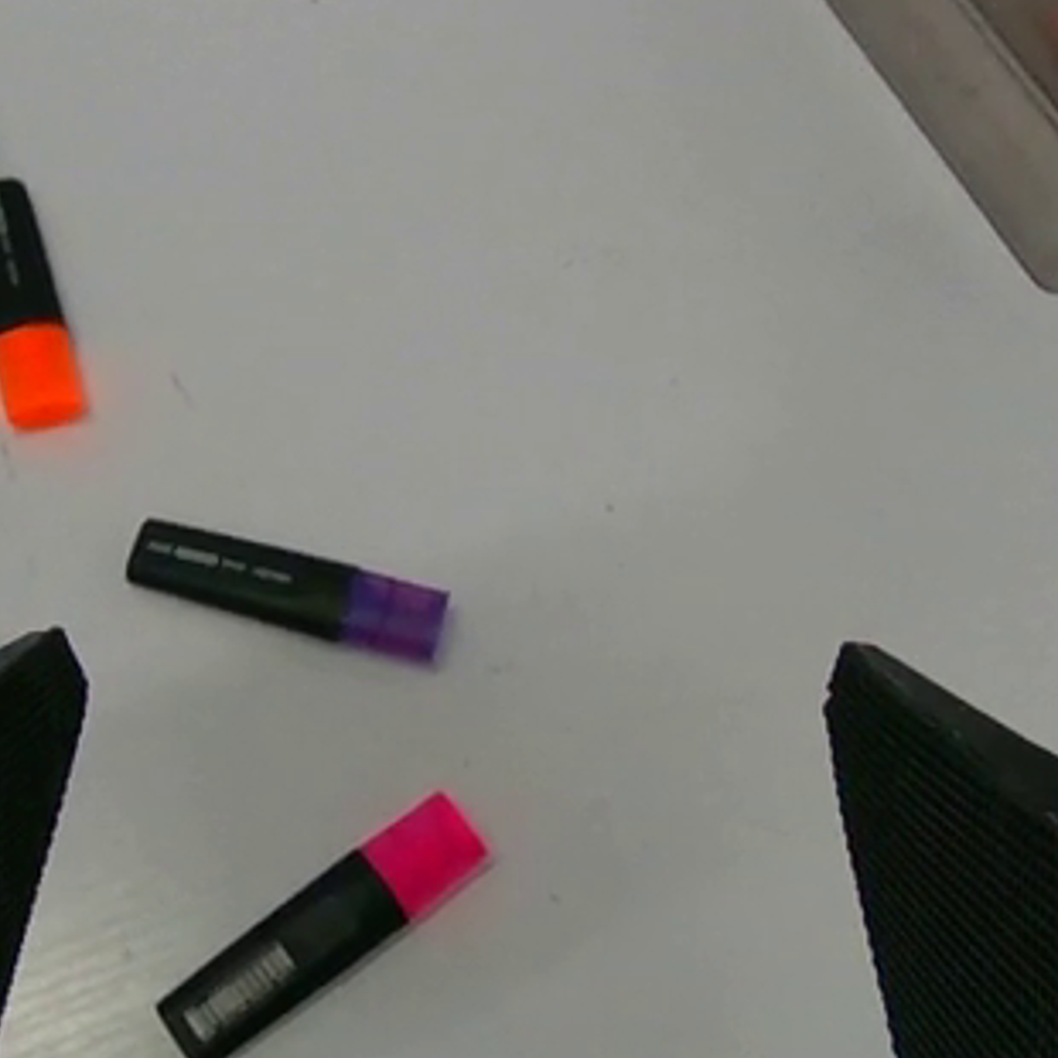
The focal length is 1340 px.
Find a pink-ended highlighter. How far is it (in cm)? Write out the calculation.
Pixel: (411, 868)
Endpoints: (174, 1039), (469, 824)
Span in the image = √((469 − 174)² + (1039 − 824)²) = 365 px
Real span ≈ 10.4 cm
Distance from the camera = focal length × real span ÷ span in the image = 1340 × 10.4 ÷ 365 = 38.2 cm
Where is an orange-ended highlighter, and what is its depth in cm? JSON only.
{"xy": [22, 322], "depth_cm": 46.5}
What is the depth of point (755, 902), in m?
0.432
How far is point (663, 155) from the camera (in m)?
0.574
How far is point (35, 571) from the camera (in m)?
0.439
